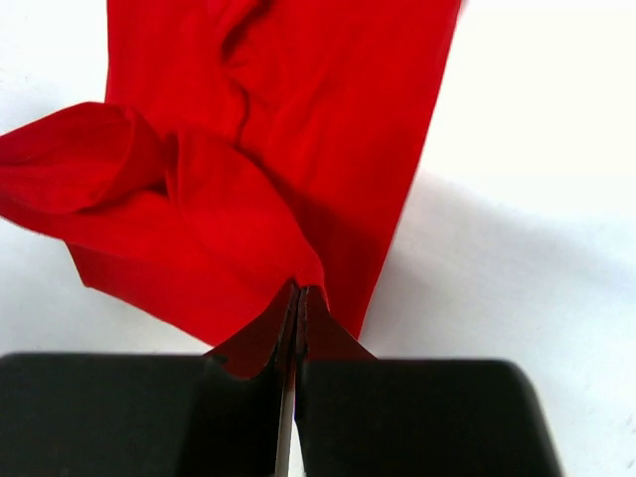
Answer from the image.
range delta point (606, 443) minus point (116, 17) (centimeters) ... -4.2
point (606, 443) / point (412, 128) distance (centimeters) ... 22.1
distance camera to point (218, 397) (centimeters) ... 4.0
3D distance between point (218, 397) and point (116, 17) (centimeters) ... 32.2
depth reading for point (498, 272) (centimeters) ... 23.2
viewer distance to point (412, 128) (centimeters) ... 22.8
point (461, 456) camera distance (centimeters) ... 2.9
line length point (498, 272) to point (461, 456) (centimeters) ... 22.5
